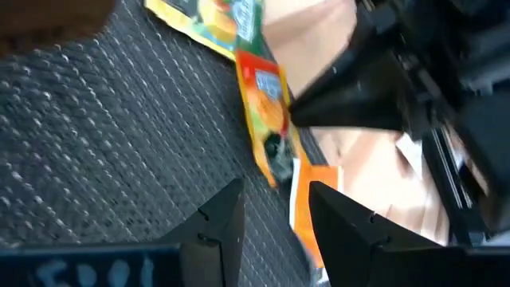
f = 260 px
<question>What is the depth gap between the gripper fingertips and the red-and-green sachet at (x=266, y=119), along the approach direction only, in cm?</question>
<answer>Approximately 6.3 centimeters.</answer>
